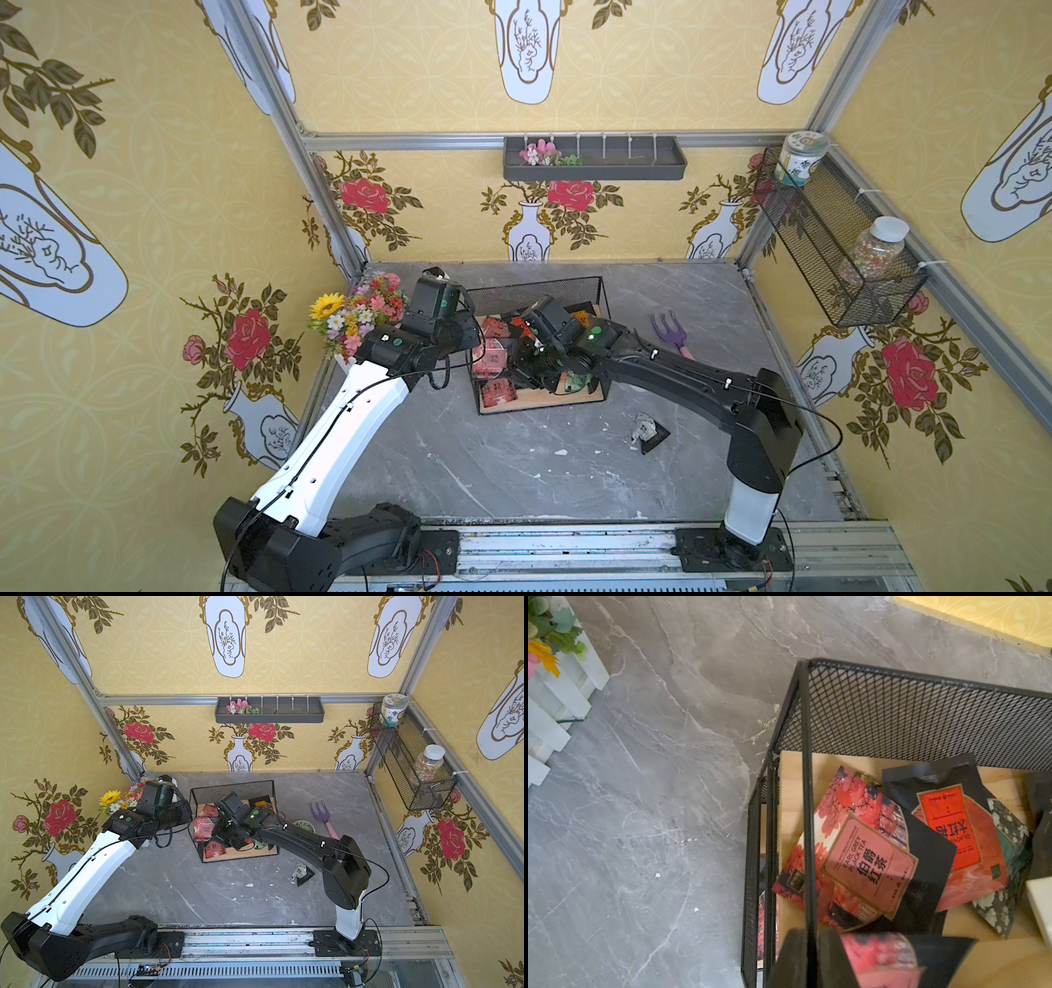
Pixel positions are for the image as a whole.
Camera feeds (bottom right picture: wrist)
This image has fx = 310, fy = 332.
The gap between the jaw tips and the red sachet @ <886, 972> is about 0.093 m.
